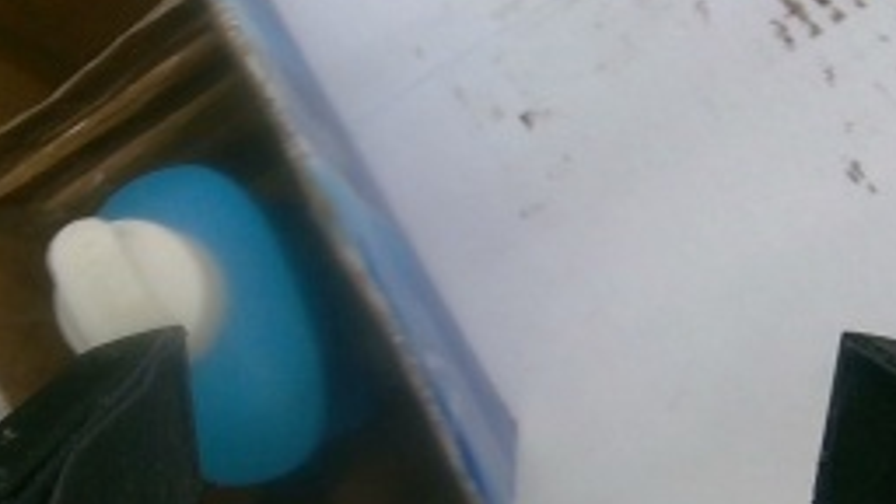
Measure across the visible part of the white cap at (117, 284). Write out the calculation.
True size ≈ 3.3 cm
Edges: (52, 281), (220, 291)
Size in the image = √((220 - 52)² + (291 - 281)²) = 168 px
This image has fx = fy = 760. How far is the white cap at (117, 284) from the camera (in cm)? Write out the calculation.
Distance from the camera = focal length × true size / size in the image = 760 × 3.3 / 168 = 14.9 cm
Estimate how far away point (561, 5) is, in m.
0.339
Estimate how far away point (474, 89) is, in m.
0.343
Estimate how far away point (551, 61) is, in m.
0.340
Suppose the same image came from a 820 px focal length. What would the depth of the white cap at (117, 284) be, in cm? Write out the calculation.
Distance from the camera = focal length × true size / size in the image = 820 × 3.3 / 168 = 16.1 cm
